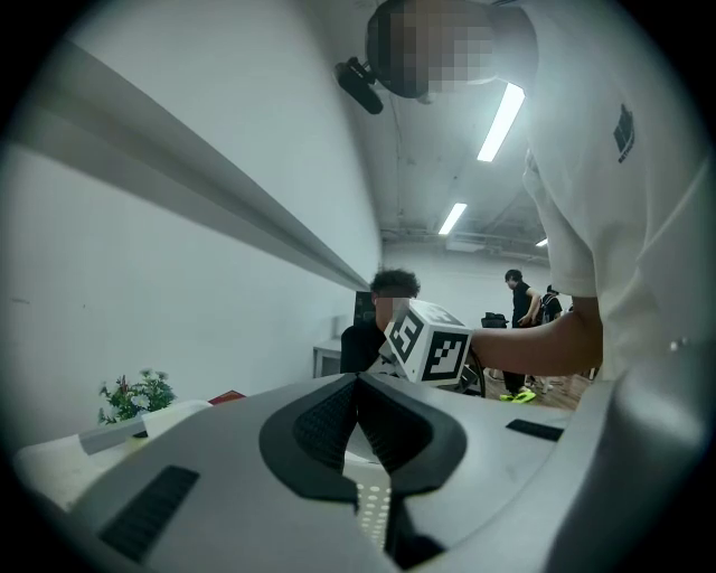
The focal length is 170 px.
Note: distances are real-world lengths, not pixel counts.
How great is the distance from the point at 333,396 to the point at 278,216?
0.81 m

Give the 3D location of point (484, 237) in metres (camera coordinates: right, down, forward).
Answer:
(3.412, -1.313, 3.846)

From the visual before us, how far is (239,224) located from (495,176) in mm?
3567

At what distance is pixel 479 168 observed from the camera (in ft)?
6.75

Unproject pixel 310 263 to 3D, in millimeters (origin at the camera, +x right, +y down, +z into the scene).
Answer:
(-356, -169, 1216)

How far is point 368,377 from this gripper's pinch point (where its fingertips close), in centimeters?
1.1

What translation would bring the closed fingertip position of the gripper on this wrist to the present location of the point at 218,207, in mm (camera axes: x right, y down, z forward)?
(-515, -340, 366)

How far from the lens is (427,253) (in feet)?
15.06

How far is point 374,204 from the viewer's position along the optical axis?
317.0cm

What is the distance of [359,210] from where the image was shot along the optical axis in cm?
196.3

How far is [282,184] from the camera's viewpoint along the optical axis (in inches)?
23.43

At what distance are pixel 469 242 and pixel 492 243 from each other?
75.1cm

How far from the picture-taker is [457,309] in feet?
13.55

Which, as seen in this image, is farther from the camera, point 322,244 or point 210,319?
point 322,244

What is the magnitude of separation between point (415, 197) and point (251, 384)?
3709 mm

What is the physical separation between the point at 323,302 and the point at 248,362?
880mm

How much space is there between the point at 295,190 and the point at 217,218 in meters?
0.36

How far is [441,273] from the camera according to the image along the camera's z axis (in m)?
4.41

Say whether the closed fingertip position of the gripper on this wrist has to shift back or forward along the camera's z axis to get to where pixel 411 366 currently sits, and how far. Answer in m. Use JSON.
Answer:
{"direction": "forward", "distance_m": 0.039}

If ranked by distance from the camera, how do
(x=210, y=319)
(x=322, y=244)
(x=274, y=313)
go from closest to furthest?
(x=210, y=319) < (x=274, y=313) < (x=322, y=244)

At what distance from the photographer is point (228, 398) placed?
372 mm

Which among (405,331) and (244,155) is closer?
(405,331)

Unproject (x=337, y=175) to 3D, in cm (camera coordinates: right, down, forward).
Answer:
(-16.6, -87.2, 117.7)

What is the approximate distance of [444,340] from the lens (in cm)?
14.4

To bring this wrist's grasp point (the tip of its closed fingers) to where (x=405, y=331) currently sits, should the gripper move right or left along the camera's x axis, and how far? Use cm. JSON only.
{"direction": "right", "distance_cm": 4.2}

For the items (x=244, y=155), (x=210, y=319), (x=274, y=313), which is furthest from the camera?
(x=274, y=313)

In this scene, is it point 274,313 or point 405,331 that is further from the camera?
point 274,313
